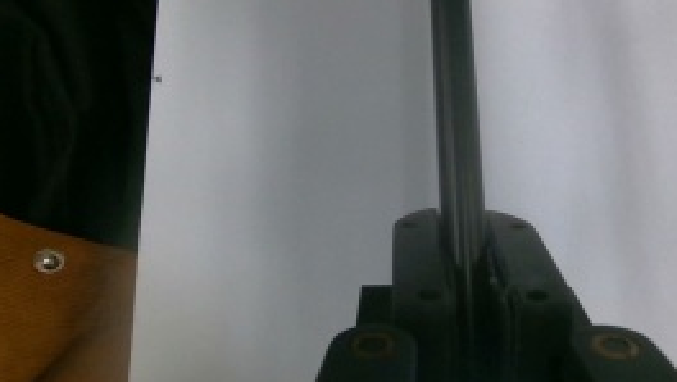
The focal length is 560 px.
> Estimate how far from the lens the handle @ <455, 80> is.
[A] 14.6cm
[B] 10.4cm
B
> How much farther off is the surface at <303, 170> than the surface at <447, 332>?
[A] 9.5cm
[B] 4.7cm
A
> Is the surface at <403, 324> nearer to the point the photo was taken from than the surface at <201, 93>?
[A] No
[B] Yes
B
